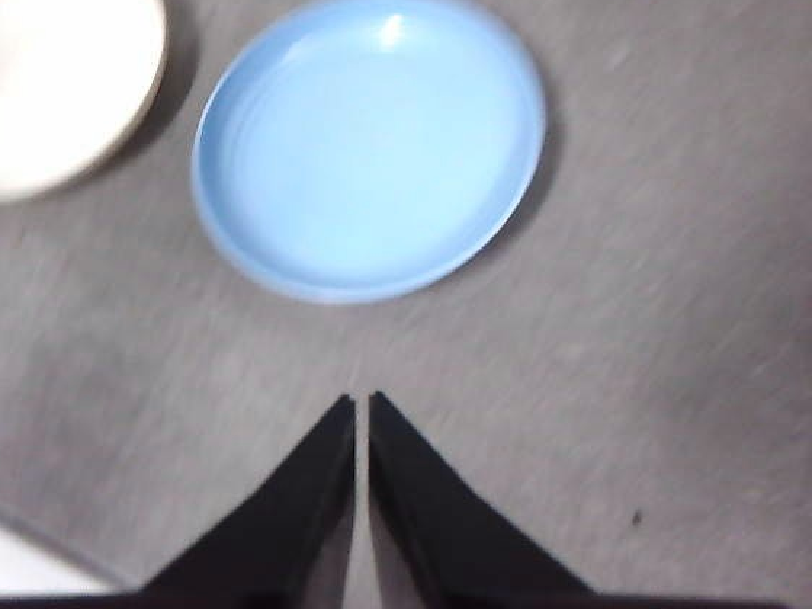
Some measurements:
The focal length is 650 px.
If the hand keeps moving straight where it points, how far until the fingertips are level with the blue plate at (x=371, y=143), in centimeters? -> 28.3 cm.
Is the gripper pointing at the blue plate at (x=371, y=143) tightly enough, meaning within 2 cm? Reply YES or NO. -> YES
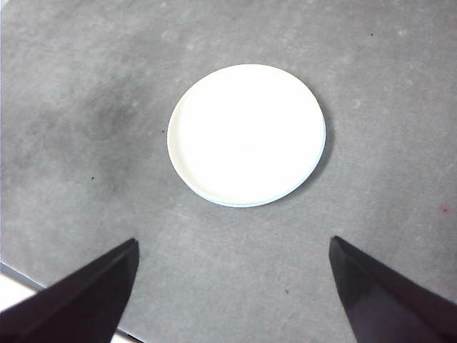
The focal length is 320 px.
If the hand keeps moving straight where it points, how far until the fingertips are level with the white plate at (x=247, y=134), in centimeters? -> 32.7 cm.
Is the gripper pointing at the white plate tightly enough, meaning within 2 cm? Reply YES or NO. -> NO
